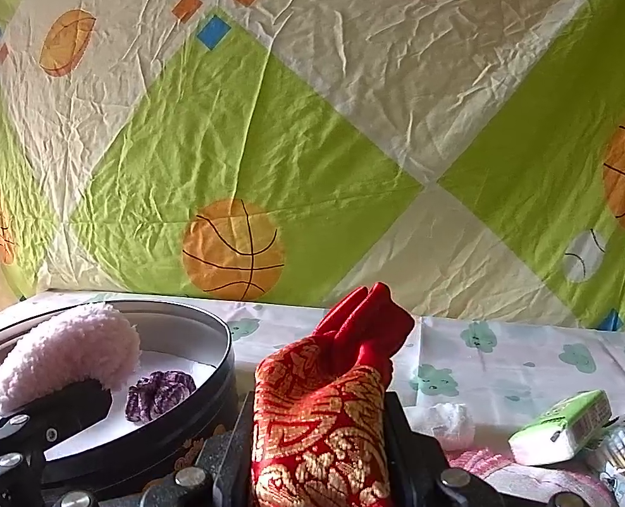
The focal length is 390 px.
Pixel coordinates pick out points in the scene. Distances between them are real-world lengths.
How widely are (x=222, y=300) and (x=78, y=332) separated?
416mm

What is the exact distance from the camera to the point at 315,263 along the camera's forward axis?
497 millimetres

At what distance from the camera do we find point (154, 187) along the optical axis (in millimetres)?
505

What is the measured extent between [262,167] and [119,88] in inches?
10.31

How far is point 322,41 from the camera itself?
41.1 cm

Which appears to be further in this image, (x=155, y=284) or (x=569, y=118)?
(x=155, y=284)

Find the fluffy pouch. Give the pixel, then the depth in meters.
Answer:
(62, 354), 0.123 meters

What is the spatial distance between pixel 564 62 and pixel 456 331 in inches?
14.19

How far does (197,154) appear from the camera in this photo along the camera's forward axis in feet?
1.568

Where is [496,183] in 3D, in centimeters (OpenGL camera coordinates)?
(21.6, 8.9, -42.1)

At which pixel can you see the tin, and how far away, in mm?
(214, 373), 223 mm

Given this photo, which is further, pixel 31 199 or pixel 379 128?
pixel 31 199

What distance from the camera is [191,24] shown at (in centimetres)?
43.9

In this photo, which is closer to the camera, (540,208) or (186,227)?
(540,208)

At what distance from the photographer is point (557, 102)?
0.371 metres

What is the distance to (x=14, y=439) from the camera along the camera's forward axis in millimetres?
84

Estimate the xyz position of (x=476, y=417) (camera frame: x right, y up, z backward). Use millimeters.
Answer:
(129, -125, -265)

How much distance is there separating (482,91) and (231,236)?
356 mm

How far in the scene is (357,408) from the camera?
0.092 metres
